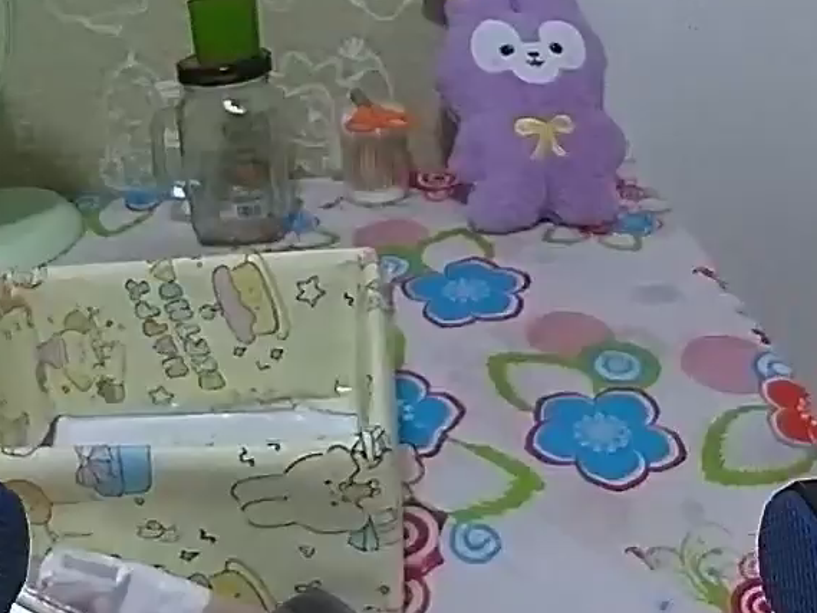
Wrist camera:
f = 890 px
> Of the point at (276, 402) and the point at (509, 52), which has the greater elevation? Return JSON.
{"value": "point at (509, 52)"}
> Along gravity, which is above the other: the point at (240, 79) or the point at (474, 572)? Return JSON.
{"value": "point at (240, 79)"}
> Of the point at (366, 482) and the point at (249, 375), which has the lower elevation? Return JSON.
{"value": "point at (249, 375)"}
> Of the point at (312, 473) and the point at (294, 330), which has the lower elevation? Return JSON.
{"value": "point at (294, 330)"}
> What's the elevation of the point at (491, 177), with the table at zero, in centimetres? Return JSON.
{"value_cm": 4}
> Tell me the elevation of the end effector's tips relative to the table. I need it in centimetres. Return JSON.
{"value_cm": 20}
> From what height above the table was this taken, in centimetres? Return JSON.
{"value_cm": 28}
